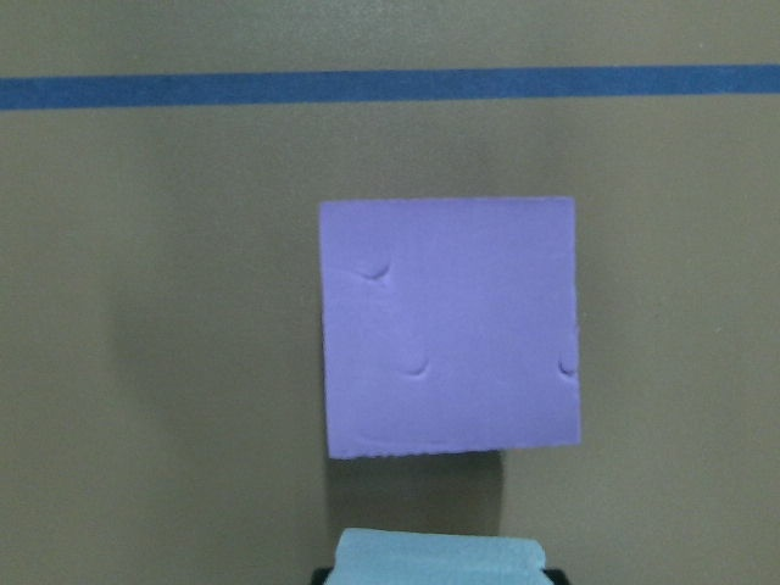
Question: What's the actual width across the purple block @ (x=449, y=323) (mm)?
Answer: 61 millimeters

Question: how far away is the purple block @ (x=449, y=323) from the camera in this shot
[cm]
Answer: 13.4 centimeters

